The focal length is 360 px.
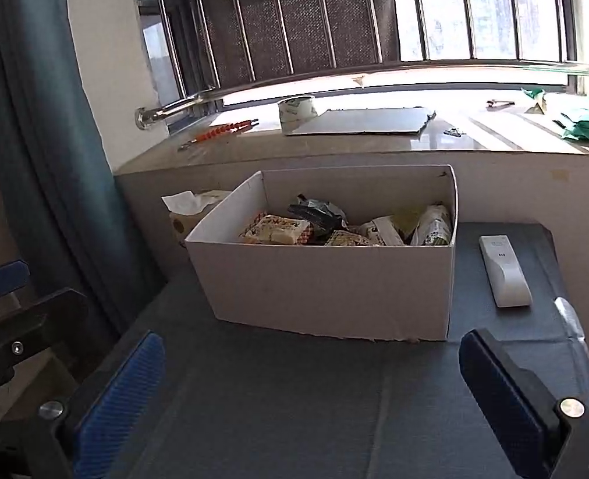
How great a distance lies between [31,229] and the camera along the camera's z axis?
0.700 m

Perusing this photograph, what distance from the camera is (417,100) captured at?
0.826 meters

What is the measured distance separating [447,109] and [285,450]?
73.1cm

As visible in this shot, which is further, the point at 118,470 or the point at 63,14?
the point at 63,14

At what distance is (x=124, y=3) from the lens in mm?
760

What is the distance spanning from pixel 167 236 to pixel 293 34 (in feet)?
2.121

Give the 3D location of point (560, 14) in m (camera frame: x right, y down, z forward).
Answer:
(0.681, -0.579, 0.592)

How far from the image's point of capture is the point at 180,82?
3.394 feet

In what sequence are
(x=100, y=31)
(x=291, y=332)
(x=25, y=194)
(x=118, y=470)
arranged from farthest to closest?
(x=100, y=31) → (x=25, y=194) → (x=291, y=332) → (x=118, y=470)

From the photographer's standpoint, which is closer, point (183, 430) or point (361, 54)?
point (183, 430)

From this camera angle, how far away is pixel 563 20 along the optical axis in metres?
0.597

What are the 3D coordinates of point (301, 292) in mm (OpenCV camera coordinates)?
(7, 55, 368)

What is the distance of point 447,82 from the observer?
0.922m

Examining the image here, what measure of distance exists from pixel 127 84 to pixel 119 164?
0.737ft

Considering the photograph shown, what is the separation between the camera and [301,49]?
2.991ft

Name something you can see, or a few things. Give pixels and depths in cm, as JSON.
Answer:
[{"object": "white remote control", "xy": [504, 270], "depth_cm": 37.8}]

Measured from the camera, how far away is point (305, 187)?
0.534 metres

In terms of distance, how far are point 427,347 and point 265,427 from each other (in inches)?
7.21
